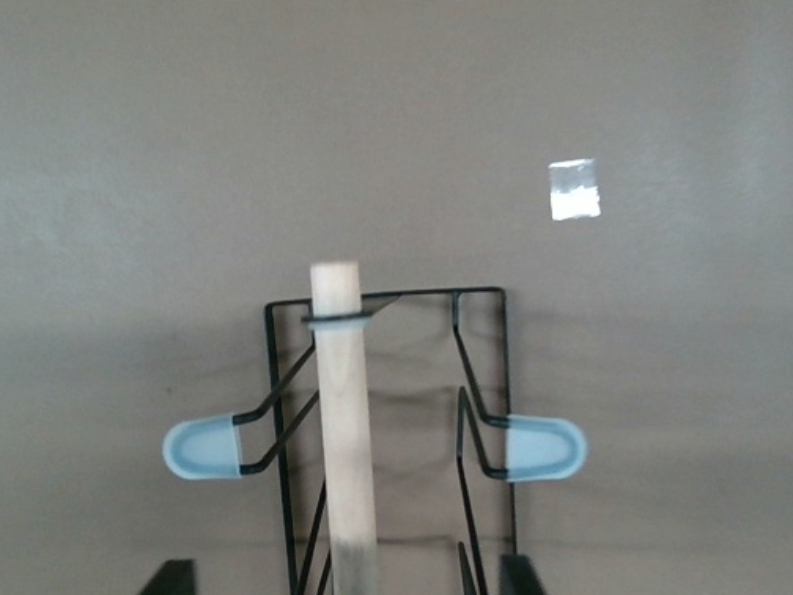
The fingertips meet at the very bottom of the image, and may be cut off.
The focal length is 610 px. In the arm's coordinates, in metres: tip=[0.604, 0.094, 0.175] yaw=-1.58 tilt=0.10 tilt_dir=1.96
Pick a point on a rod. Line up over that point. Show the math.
Rod: pixel (346, 482)
Where the gripper would land: (354, 561)
Error right in the image ~ -0.002 m
Error up in the image ~ 0.023 m
Image right, in the arm's axes = (cos(yaw), sin(yaw)) = (cos(-1.58), sin(-1.58)) = (-0.009, -1.000)
Image up, in the arm's axes = (-sin(yaw), cos(yaw)) = (1.000, -0.009)
Move = error right * image right + error up * image up = -0.002 * (-0.009, -1.000) + 0.023 * (1.000, -0.009) = (0.023, 0.002) m
Target = tip + move = (0.604, 0.094) + (0.023, 0.002) = (0.627, 0.096) m
Distance to move = sqrt(0.023**2 + 0.002**2) = 0.023 m
Already lined up (within 0.02 m)? 0.023 >= 0.02, so no
